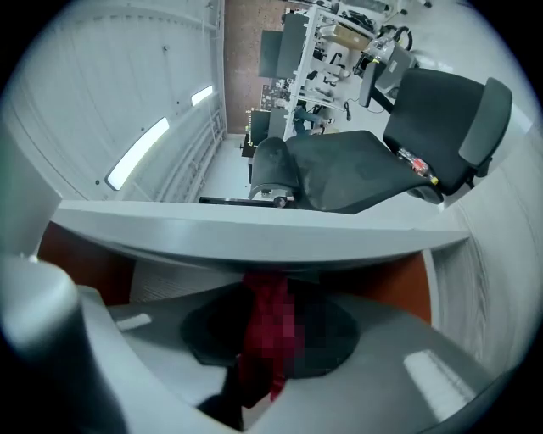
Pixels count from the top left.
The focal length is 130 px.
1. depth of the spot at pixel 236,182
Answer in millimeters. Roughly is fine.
3699 millimeters
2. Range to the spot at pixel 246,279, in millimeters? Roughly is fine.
98 millimeters
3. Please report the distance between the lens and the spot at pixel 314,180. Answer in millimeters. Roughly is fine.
402 millimeters
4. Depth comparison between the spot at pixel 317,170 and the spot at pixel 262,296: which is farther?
the spot at pixel 317,170
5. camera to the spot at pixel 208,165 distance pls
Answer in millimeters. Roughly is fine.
3769 millimeters
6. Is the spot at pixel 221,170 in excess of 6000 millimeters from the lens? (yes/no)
no
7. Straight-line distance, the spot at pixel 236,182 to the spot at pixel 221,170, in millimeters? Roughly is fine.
698 millimeters
